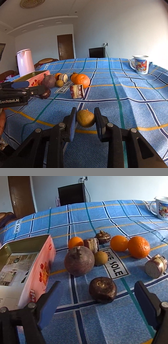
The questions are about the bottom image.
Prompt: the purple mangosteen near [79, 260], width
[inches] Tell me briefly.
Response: The purple mangosteen near [79, 260] is roughly 1.8 inches across.

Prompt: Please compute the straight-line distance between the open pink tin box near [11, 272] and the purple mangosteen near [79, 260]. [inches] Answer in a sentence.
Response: Between the open pink tin box near [11, 272] and the purple mangosteen near [79, 260], the distance is 7.0 inches.

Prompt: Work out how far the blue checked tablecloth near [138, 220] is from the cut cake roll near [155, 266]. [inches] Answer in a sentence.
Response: Measured in 3D, the distance from the blue checked tablecloth near [138, 220] to the cut cake roll near [155, 266] is 11.2 inches.

